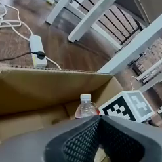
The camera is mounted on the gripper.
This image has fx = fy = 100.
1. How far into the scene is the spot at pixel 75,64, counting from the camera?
~669 millimetres
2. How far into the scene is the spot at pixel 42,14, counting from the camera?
~770 millimetres
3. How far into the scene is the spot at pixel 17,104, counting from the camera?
~237 millimetres
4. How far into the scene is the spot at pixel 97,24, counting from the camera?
~2002 millimetres
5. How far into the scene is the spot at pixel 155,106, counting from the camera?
~1486 millimetres
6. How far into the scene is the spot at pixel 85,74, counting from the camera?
~273 millimetres
